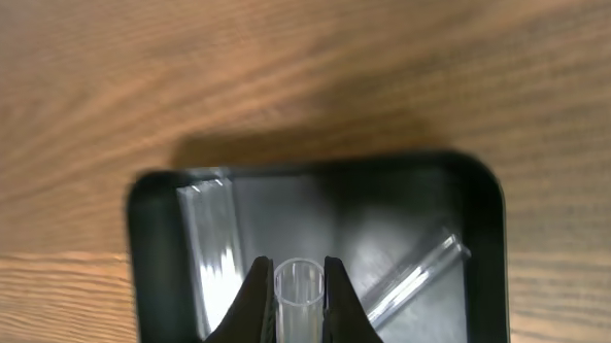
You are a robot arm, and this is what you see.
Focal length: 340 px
point [39, 239] depth from viewpoint	27.6 cm
point [46, 23] farther than point [358, 8] by	7.2 cm
measured depth of point [171, 256]	21.1 cm
point [213, 128] camera depth	21.8 cm
point [198, 269] z-depth	22.3 cm
depth of point [189, 251]	22.1 cm
